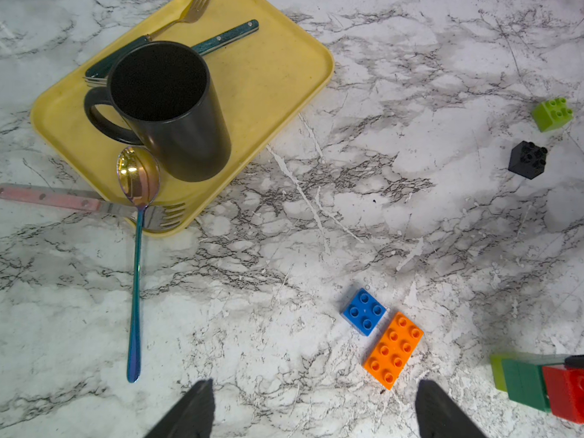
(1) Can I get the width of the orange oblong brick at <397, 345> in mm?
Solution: 31mm
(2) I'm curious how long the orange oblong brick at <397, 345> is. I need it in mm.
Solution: 61mm
